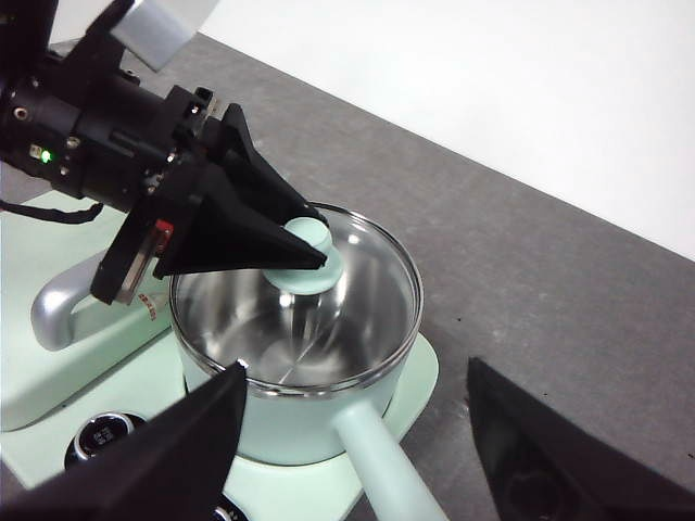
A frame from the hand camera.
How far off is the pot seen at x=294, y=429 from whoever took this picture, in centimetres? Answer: 28 centimetres.
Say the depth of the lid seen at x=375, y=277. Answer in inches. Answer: 13 inches.
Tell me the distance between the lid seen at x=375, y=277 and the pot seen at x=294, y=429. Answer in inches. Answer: 4 inches.
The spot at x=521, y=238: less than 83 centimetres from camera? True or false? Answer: True.
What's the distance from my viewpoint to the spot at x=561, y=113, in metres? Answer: 0.63 metres.
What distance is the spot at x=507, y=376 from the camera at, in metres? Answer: 0.46 metres.
